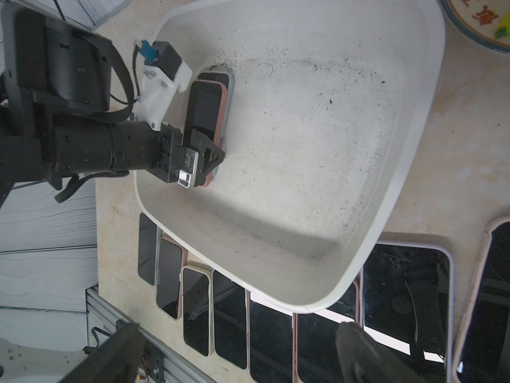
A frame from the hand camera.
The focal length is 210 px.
vertical error from the tool axis to the white storage box located at column 335, row 65, wrist view: up: 0.107 meters
the phone located at column 197, row 277 left/right of gripper: left
the white storage box located at column 335, row 65 lateral side vs the fingertips: right
jaw tips to the white storage box located at column 335, row 65 forward along the approach axis: 0.221 meters
